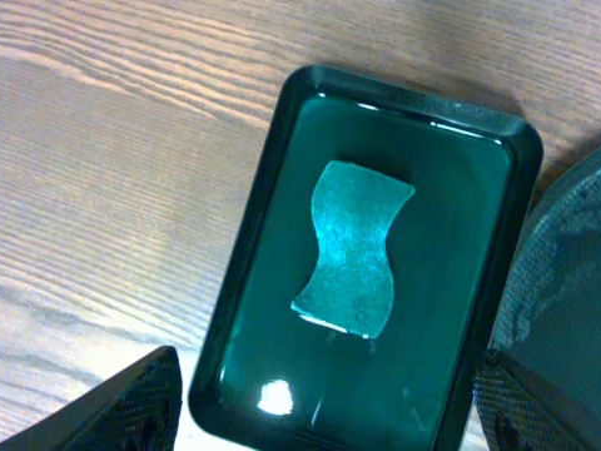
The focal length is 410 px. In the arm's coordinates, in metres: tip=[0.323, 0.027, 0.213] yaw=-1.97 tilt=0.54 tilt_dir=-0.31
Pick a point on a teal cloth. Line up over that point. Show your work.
Teal cloth: at (343, 301)
Spot straight below the gripper: (341, 297)
Gap right in the image: about 0.001 m
Gap up in the image: about -0.003 m
Image right, in the arm's axes = (cos(yaw), sin(yaw)) = (cos(-1.97), sin(-1.97)) = (-0.389, -0.921)
Image up, in the arm's axes = (-sin(yaw), cos(yaw)) = (0.921, -0.389)
Move = gap right * image right + gap up * image up = 0.001 * (-0.389, -0.921) + (-0.003) * (0.921, -0.389) = (-0.003, 0.000) m
Goal = tip + move = (0.323, 0.027) + (-0.003, 0.000) = (0.320, 0.027) m
Distance to move = sqrt((-0.003)^2 + 0.000^2) = 0.003 m
Lined up already (within 0.02 m)? 0.003 < 0.02, so yes
